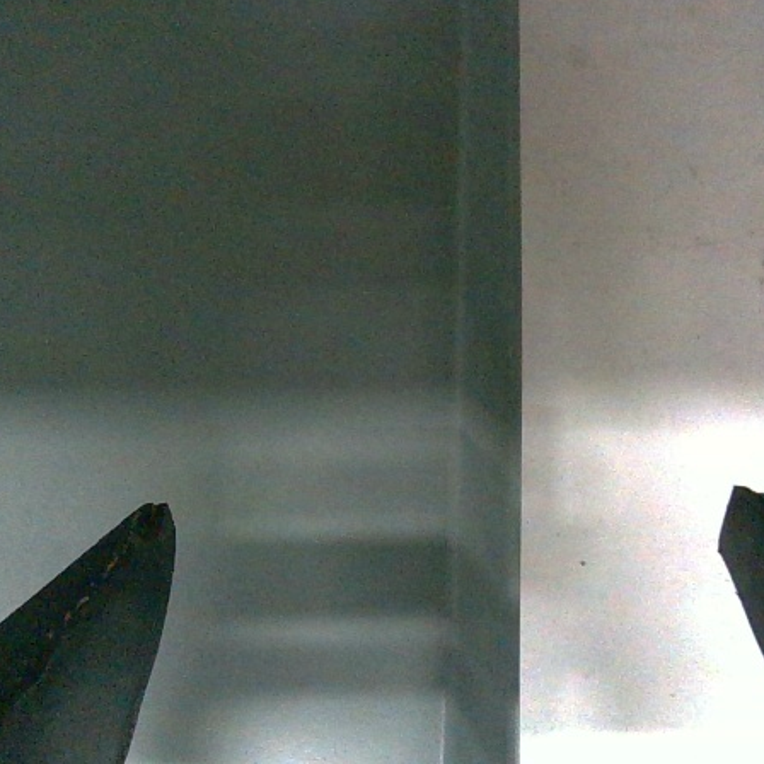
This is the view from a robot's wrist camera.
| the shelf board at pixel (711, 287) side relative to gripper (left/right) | right |
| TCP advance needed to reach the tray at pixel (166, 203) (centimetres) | 5.2 |
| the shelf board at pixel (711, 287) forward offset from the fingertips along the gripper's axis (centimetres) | 4.4 |
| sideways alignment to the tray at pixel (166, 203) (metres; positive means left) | +0.051 |
